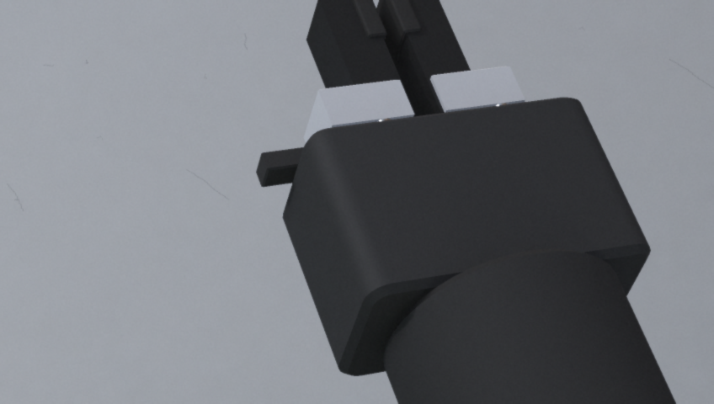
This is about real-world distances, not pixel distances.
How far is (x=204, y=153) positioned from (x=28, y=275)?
165 mm

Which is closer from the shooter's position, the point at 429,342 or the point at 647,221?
the point at 429,342

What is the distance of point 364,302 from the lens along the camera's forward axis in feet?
1.751

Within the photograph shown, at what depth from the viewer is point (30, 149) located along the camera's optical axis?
5.517ft

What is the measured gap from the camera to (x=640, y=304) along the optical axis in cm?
163.5

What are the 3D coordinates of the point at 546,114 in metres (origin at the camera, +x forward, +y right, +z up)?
(0.575, 0.050, 0.023)

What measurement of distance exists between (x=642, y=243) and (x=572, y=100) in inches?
1.88

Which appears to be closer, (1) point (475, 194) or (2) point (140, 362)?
(1) point (475, 194)

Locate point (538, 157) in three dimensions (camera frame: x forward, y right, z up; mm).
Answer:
(566, 47, 12)

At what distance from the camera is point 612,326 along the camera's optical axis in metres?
0.527

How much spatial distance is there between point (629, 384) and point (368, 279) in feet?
0.225

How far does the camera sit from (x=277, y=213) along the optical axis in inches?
65.43

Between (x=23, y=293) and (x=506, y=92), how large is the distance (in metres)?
1.089

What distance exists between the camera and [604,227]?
556 millimetres

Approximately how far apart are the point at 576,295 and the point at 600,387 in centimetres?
2.7

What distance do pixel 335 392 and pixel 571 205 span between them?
1060 millimetres

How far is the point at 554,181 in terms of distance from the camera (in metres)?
0.562

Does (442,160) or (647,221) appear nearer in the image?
(442,160)

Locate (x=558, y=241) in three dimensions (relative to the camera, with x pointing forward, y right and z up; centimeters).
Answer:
(55.0, 5.1, -1.0)

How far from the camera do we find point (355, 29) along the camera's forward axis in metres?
0.595

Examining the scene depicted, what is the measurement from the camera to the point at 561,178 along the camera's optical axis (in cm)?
56.3
